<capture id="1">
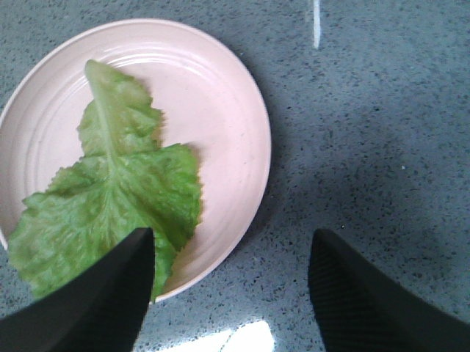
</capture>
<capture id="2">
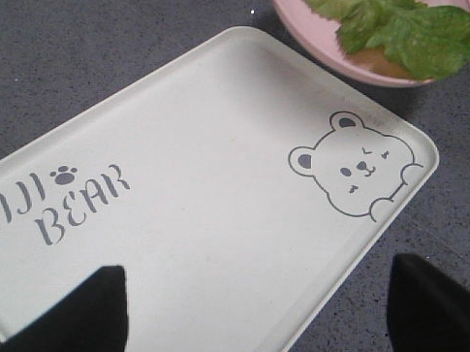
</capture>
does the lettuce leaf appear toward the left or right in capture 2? right
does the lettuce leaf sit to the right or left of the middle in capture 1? left
